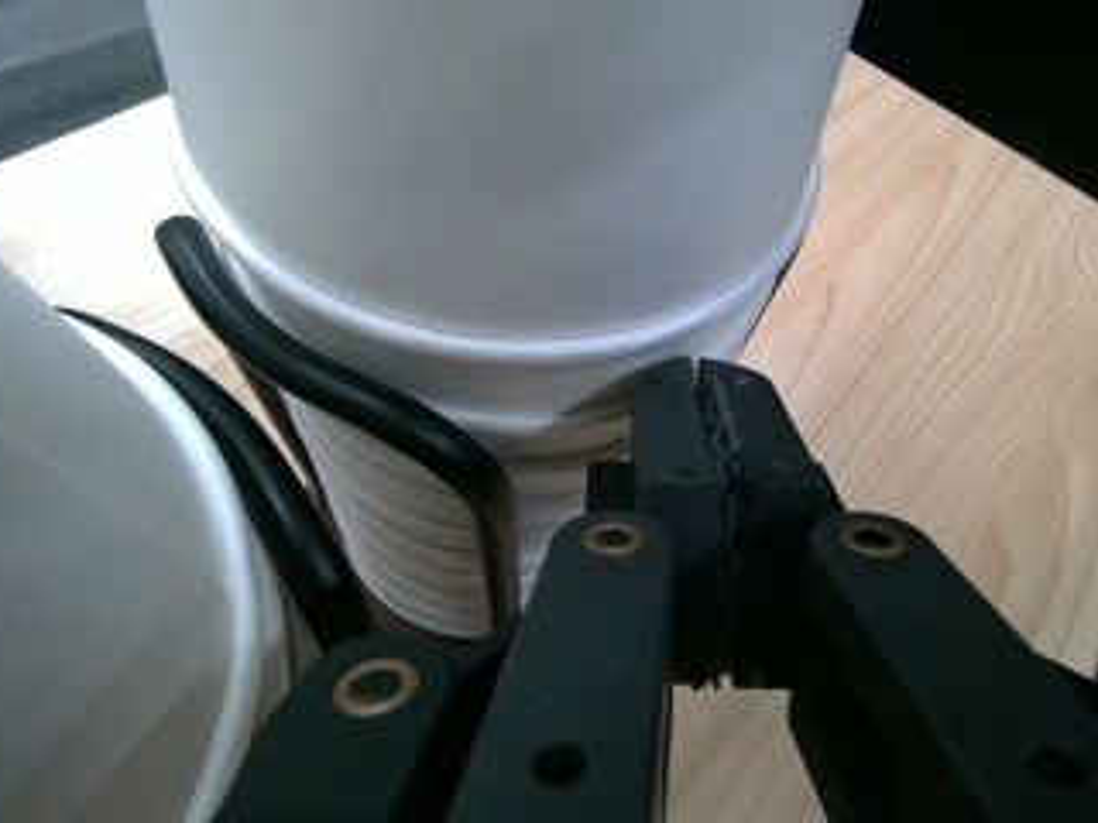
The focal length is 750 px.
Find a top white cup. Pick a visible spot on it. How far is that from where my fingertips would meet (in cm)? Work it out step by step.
Where the fingertips would meet: at (687, 424), depth ≈ 11.2 cm
Top white cup: at (512, 166), depth ≈ 8.0 cm
Ahead = object depth - fingertip depth = 8.0 - 11.2 = -3.2 cm
Right of the fingertips ≈ -2.2 cm
Down from the fingertips ≈ -2.8 cm
Straight-line distance = √(ahead² + right² + down²) = √((-3.2)² + (-2.2)² + (-2.8)²) = 4.8 cm
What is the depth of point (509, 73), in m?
0.07
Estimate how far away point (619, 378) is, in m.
0.10
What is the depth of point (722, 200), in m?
0.09
